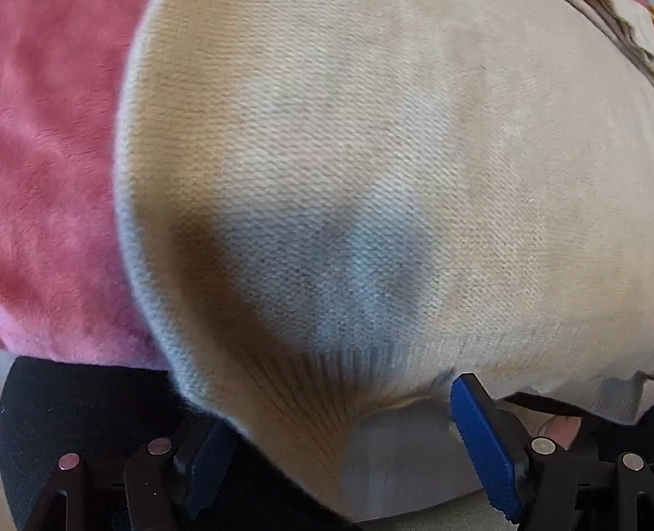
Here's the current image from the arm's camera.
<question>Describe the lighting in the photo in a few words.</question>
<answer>Soft light with dark shadows</answer>
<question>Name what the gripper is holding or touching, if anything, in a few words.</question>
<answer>Possibly touching the cream knit fabric</answer>
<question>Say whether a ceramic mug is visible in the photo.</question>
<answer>No, there is no ceramic mug visible.</answer>
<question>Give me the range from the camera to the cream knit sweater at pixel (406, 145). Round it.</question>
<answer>I'd say 10 centimetres.</answer>
